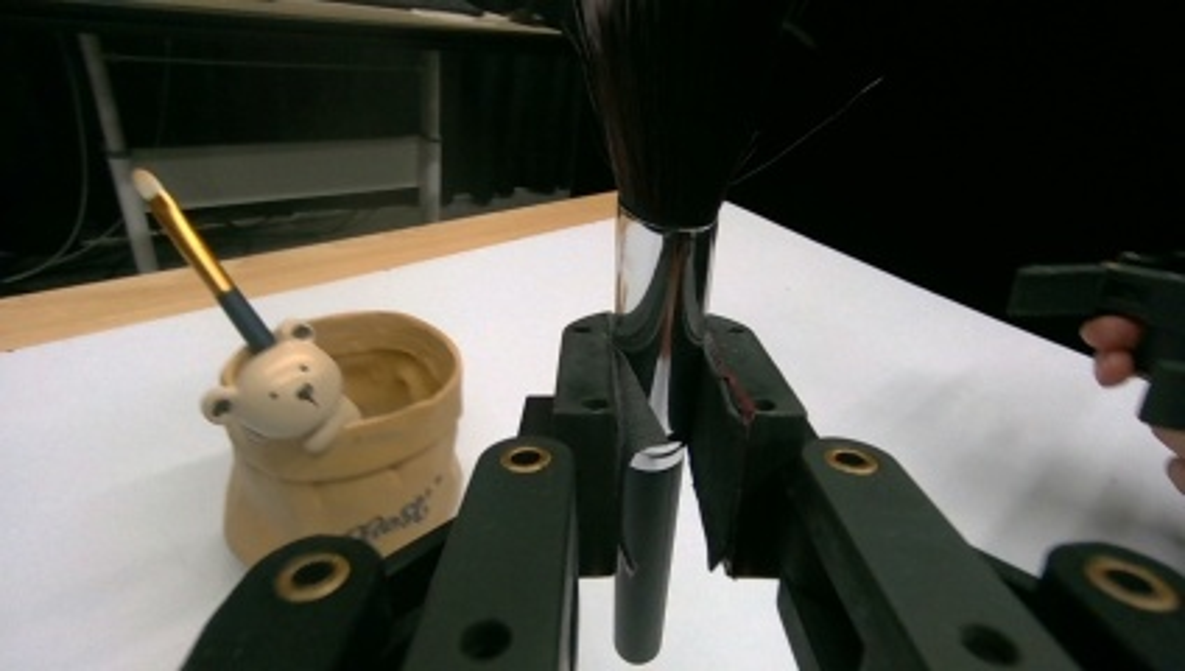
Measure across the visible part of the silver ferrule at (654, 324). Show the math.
Real size: about 1.3 cm
Edge pixels: (616, 321), (702, 329)
Size in the image = sqrt((702 - 616)^2 + (329 - 321)^2) = 86 px
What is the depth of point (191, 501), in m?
0.24
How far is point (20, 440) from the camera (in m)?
0.25
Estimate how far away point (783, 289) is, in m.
0.50
